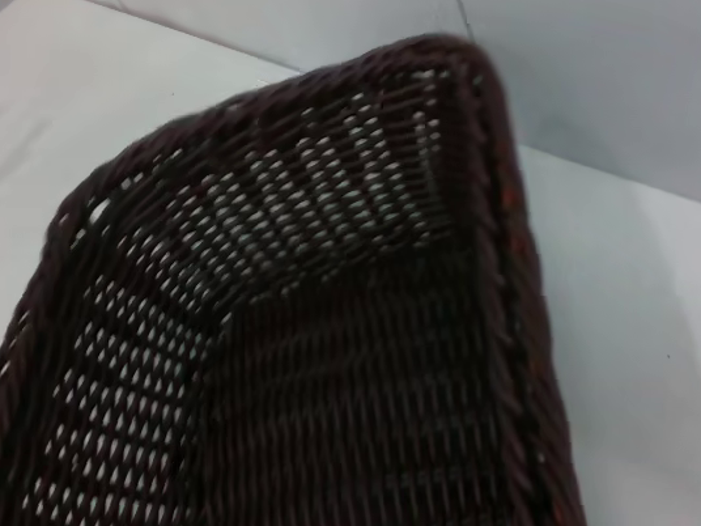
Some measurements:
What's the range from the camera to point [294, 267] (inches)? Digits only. 14.7
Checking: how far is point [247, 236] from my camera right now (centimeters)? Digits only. 35.7
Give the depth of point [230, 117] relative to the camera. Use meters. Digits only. 0.315
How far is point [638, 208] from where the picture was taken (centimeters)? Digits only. 33.8
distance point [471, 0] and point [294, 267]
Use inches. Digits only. 5.5
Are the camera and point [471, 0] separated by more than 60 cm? no
